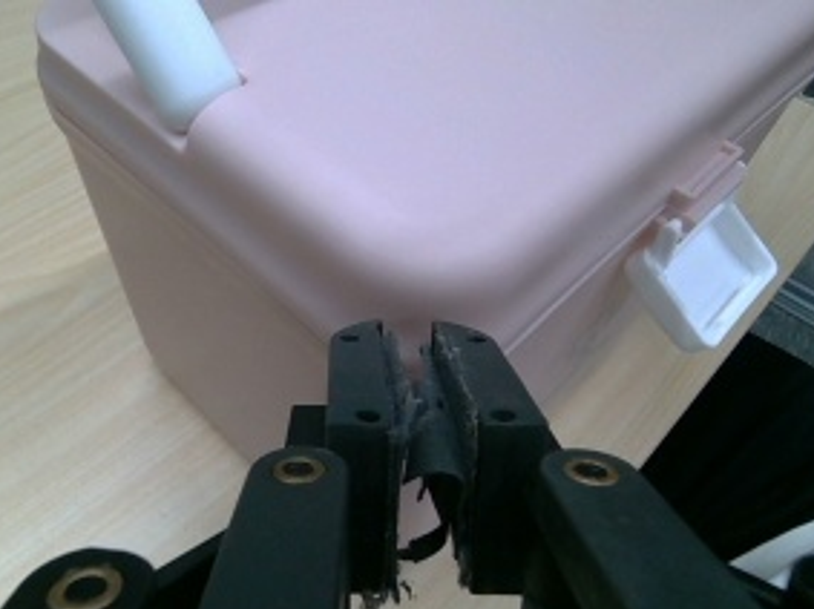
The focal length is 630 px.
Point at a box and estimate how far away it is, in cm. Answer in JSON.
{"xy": [450, 150], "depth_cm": 12.7}
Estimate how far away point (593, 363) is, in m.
0.28
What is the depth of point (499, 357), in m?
0.09
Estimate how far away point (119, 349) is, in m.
0.28
